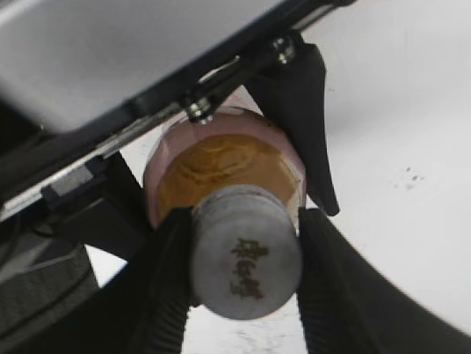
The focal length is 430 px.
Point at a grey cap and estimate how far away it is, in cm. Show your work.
Position in the image: (247, 263)
Edges: (246, 184), (246, 319)
Apparent span = 319 - 184 = 135 px
Real span: about 3.4 cm
Depth = focal length * real span / apparent span = 430 * 3.4 / 135 = 10.8 cm
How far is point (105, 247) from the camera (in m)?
0.147
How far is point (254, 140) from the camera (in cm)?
14.3
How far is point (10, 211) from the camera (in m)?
0.151
